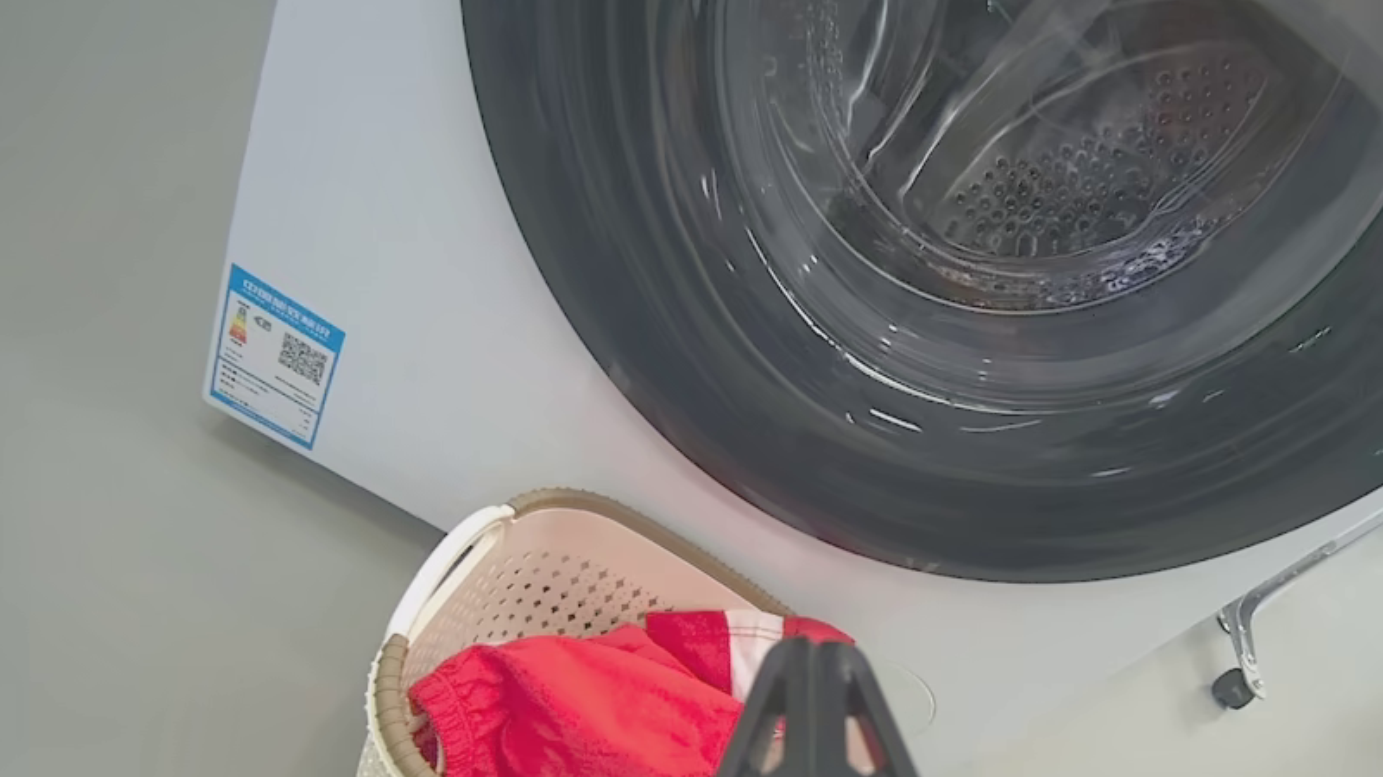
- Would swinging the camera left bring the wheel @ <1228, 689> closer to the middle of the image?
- No.
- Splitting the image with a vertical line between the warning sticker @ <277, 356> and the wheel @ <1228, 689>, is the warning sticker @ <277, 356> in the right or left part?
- Left.
